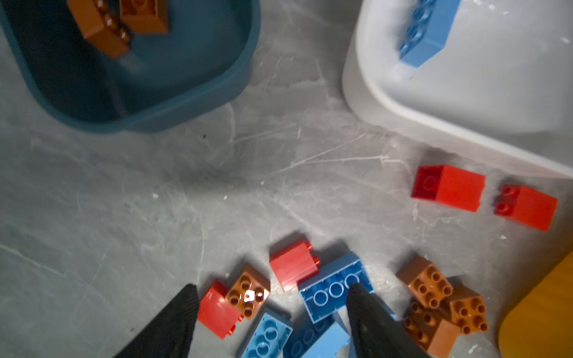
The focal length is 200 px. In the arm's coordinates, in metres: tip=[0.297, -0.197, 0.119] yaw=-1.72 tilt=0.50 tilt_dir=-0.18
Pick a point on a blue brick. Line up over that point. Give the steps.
Blue brick: pixel (323, 291)
Spot straight below the gripper: (272, 237)
Offset right in the picture: about 0.047 m
Offset up in the picture: about -0.042 m
Picture right, in the arm's axes = (cos(yaw), sin(yaw)) = (cos(-1.72), sin(-1.72)) = (-0.149, -0.989)
Picture up, in the arm's axes = (-sin(yaw), cos(yaw)) = (0.989, -0.149)
Move = offset right * picture right + offset up * picture up = 0.047 * (-0.149, -0.989) + (-0.042) * (0.989, -0.149) = (-0.049, -0.040) m
Target = tip + move = (0.297, -0.197) + (-0.049, -0.040) = (0.248, -0.237) m
Distance to move = sqrt((-0.049)^2 + (-0.040)^2) = 0.063 m
Lined up before the move (within 0.02 m)? 0.063 >= 0.02, so no
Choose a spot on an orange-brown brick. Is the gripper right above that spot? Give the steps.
Orange-brown brick: pixel (420, 275)
Spot straight below the gripper: (272, 237)
Offset right in the picture: about 0.139 m
Offset up in the picture: about -0.029 m
Picture right, in the arm's axes = (cos(yaw), sin(yaw)) = (cos(-1.72), sin(-1.72)) = (-0.149, -0.989)
Picture up, in the arm's axes = (-sin(yaw), cos(yaw)) = (0.989, -0.149)
Move = offset right * picture right + offset up * picture up = 0.139 * (-0.149, -0.989) + (-0.029) * (0.989, -0.149) = (-0.049, -0.133) m
Target = tip + move = (0.297, -0.197) + (-0.049, -0.133) = (0.248, -0.330) m
Distance to move = sqrt((-0.049)^2 + (-0.133)^2) = 0.142 m
Lined up (within 0.02 m)? 0.142 >= 0.02, so no
